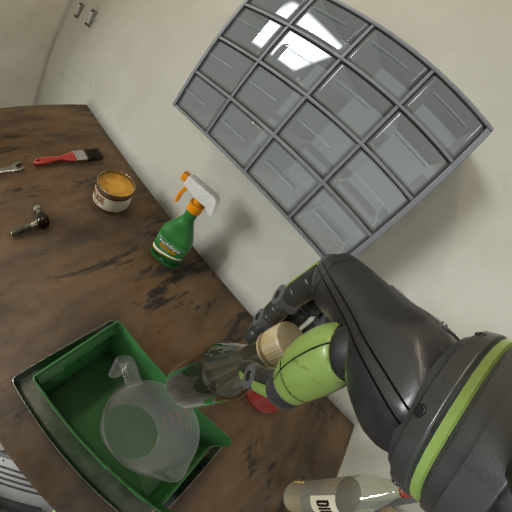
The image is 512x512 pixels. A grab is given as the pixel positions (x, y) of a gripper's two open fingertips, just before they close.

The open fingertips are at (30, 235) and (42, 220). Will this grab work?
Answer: No

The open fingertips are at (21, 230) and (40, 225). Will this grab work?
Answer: No

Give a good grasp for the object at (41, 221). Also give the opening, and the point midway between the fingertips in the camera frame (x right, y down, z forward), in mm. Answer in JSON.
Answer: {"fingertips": [[24, 220], [43, 237]], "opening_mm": 68, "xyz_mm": [-464, -57, 400]}

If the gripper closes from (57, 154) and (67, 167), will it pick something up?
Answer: Yes

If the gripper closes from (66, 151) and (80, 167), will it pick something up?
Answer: Yes

